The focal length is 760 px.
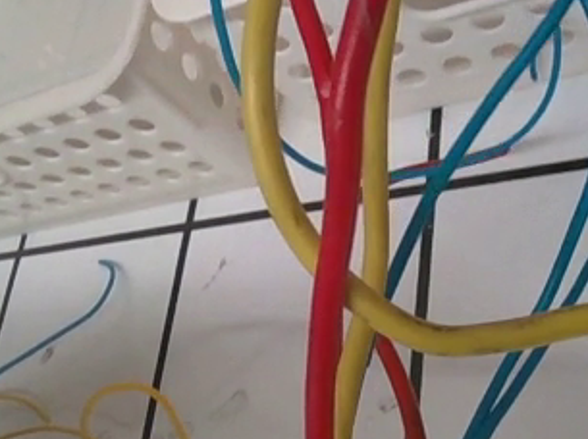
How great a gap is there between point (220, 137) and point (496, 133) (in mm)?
89

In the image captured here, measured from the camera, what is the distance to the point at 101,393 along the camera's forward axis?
27.9cm

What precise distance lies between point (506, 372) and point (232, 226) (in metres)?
0.121

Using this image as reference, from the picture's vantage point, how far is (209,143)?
0.255 metres

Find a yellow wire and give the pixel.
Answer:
[374, 210]

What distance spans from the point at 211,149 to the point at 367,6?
19.5 cm

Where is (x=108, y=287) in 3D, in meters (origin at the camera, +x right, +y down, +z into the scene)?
(-0.073, 0.028, 0.304)

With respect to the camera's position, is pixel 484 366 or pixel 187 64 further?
pixel 187 64

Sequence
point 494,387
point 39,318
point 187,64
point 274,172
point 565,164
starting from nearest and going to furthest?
1. point 274,172
2. point 494,387
3. point 565,164
4. point 187,64
5. point 39,318

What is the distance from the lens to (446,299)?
22.1 centimetres

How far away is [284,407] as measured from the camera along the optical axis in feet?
0.770

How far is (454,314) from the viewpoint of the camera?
0.218 m

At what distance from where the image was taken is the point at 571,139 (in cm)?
22.3

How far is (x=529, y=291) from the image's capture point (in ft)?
0.685

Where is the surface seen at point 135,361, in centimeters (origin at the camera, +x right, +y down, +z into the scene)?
(-5.8, 5.2, 27.8)

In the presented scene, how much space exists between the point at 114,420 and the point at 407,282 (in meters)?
0.120

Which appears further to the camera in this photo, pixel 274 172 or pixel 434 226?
pixel 434 226

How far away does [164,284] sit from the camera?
0.287 m
